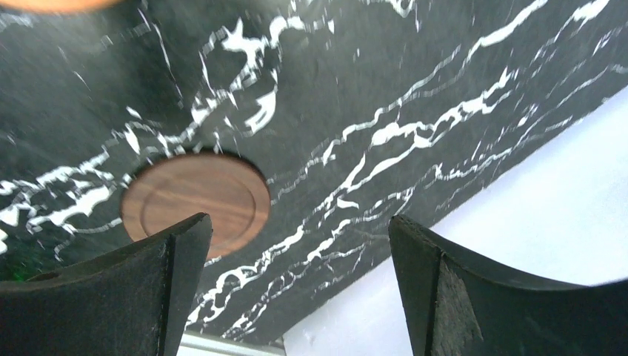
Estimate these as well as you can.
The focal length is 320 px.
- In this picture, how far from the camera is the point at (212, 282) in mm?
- ~262 mm.
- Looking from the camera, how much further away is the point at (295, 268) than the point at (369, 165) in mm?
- ~51 mm.
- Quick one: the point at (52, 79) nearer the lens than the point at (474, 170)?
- Yes.
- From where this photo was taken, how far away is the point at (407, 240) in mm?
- ~120 mm.
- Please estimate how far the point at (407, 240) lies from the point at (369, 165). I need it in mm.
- ~121 mm.
